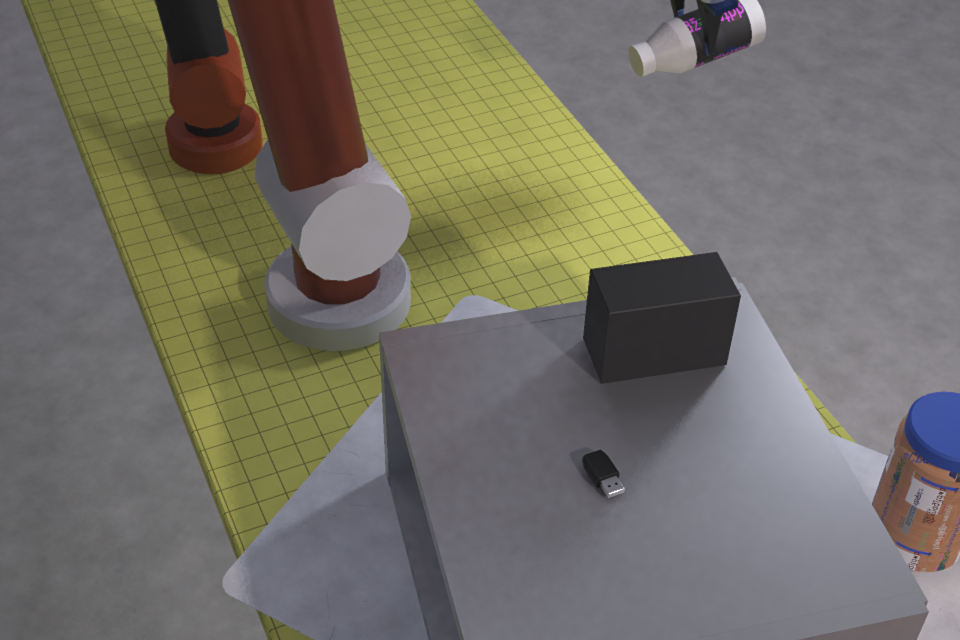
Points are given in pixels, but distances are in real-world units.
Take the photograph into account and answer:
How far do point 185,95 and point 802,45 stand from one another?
2312mm

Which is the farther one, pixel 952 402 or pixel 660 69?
pixel 660 69

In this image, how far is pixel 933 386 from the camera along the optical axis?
244.3cm

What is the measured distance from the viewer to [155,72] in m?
1.527

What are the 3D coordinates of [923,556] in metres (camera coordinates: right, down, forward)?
(0.341, 0.182, 1.012)

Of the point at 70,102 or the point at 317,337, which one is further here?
the point at 70,102

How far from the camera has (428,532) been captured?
1034 millimetres

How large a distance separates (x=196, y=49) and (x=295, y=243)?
30.8cm

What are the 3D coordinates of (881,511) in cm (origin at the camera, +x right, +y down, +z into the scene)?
(31.1, 14.8, 102.0)

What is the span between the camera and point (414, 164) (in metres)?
1.407

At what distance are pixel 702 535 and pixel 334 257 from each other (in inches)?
16.95

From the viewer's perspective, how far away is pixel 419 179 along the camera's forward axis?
138.8 centimetres

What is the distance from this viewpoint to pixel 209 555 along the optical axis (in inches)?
84.11

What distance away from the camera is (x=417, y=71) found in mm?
1538

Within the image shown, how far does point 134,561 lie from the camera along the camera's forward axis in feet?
6.973

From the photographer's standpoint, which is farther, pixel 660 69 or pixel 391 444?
pixel 660 69

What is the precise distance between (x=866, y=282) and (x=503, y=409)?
6.190 feet
